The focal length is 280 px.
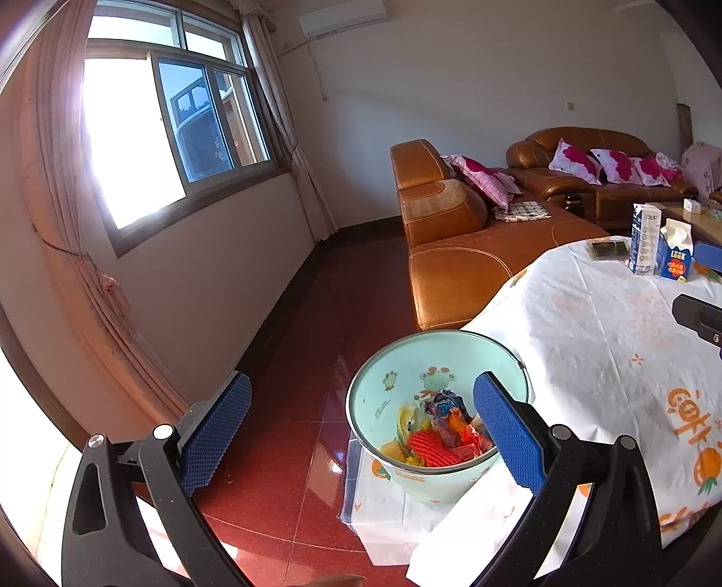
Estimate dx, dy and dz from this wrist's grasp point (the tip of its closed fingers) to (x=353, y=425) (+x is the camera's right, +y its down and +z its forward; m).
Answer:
(-0.009, 0.110, 0.160)

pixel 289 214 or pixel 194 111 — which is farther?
pixel 289 214

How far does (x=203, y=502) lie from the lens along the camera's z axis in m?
0.714

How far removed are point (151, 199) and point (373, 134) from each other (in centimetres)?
206.3

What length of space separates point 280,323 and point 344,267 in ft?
2.502

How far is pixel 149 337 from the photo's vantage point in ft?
2.633

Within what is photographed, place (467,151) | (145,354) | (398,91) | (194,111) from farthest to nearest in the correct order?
(467,151)
(398,91)
(194,111)
(145,354)

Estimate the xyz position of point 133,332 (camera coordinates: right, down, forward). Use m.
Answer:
(-0.694, 0.108, 0.635)

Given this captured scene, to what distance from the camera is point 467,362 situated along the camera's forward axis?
0.391m

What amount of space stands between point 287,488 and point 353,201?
2485 mm

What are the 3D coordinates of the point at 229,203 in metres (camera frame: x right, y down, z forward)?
(-0.755, -0.536, 1.412)

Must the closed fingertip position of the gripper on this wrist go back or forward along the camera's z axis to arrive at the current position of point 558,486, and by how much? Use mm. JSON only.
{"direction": "back", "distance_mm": 88}

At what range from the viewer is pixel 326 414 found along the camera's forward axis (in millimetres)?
1049

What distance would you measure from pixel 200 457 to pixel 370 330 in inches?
55.68

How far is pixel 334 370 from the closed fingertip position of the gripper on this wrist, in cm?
118.2

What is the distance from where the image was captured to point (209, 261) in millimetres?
1204

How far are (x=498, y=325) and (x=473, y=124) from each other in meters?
2.579

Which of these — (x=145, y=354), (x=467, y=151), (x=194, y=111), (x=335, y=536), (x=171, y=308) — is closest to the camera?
(x=335, y=536)

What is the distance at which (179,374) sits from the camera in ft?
2.987

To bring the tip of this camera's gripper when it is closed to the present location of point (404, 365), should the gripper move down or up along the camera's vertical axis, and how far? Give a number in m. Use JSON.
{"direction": "down", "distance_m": 0.069}

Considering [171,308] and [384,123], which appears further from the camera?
[384,123]

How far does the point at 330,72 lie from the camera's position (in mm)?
2011

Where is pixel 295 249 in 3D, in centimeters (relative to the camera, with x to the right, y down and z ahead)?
(-53.0, -37.8, 218.9)

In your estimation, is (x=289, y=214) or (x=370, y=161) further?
(x=370, y=161)

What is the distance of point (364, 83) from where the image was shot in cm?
206.0

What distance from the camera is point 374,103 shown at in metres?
2.158

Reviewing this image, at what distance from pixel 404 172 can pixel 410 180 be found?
88mm
